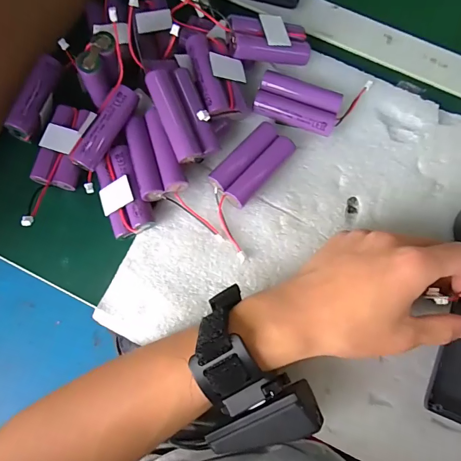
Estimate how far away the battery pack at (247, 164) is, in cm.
29.3
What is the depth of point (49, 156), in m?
0.296
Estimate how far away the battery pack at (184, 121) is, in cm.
27.6
